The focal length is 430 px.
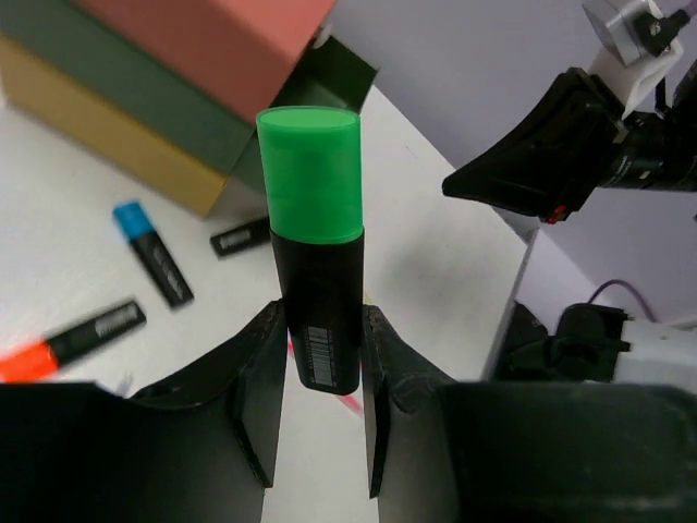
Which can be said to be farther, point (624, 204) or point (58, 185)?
point (624, 204)

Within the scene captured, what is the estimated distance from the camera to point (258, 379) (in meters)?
0.09

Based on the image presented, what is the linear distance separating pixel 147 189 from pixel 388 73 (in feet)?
1.51

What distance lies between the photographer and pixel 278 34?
0.26 m

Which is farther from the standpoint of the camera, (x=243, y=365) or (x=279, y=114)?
(x=279, y=114)

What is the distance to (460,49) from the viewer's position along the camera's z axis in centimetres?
62.7

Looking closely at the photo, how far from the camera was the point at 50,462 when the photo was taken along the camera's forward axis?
0.110 ft

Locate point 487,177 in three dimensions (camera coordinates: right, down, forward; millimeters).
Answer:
(119, -72, 345)

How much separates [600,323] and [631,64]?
0.31m

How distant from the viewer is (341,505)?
39.7 cm

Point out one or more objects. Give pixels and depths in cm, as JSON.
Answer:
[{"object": "green cap", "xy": [314, 177], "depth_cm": 10.6}]

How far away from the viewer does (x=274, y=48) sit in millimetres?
261

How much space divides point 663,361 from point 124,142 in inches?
22.22

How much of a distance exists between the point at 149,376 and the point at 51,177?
0.644ft

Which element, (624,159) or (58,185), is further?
(58,185)

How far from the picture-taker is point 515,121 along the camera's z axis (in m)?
0.66

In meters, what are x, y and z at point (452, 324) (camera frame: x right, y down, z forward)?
(0.147, 0.077, 0.561)

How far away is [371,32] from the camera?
2.200ft
